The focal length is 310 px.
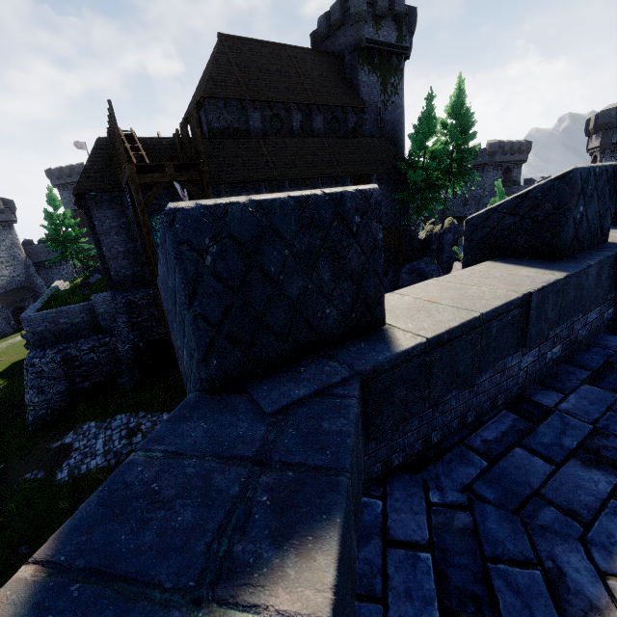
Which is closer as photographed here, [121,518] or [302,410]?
[121,518]

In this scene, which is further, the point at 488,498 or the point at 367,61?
the point at 367,61

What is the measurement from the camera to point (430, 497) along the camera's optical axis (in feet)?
6.87

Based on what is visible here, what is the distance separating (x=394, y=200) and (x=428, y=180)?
11.2 ft

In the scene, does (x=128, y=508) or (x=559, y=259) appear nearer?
(x=128, y=508)

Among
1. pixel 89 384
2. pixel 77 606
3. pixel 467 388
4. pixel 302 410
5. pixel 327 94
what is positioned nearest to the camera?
pixel 77 606

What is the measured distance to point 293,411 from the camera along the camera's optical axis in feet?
4.90

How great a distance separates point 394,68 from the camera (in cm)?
3042

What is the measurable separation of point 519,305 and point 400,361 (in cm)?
143

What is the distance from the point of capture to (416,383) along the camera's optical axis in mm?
2059

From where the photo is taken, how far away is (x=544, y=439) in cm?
245

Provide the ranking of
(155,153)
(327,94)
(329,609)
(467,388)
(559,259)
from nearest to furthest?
1. (329,609)
2. (467,388)
3. (559,259)
4. (155,153)
5. (327,94)

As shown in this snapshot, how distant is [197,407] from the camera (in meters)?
1.61

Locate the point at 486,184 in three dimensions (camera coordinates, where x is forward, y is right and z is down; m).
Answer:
(48.84, 28.16, -19.61)

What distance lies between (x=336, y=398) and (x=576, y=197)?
3682 millimetres

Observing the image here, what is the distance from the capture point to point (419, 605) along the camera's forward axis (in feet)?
5.09

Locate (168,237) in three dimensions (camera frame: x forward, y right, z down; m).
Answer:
(1.44, -0.65, -0.33)

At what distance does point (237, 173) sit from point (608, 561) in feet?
77.5

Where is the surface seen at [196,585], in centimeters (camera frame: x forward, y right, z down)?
(83, -30, 75)

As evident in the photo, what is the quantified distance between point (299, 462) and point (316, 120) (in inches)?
1218

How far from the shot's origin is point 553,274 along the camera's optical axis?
3045 mm

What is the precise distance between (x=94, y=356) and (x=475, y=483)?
21016mm

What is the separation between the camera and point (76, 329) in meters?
18.0
